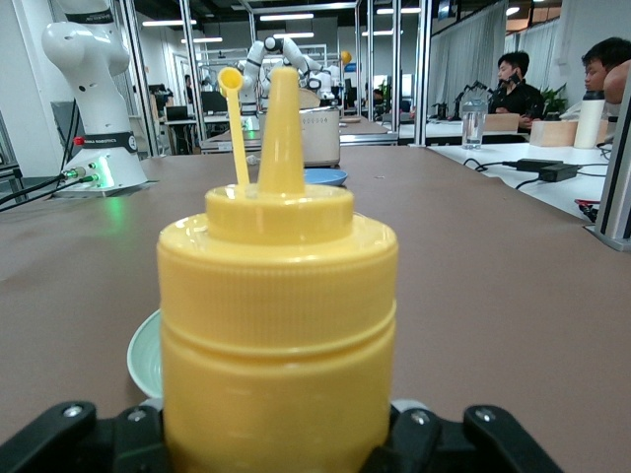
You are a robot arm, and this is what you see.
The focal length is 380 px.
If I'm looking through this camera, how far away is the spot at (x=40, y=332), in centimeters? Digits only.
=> 37.8
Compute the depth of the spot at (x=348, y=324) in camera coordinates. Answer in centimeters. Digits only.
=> 8.1
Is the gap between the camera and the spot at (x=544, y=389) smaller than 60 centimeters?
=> Yes.
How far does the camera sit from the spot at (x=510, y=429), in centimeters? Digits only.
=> 9.6
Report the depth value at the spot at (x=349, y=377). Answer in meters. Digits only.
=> 0.084
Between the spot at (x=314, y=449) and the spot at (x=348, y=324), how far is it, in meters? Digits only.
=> 0.030
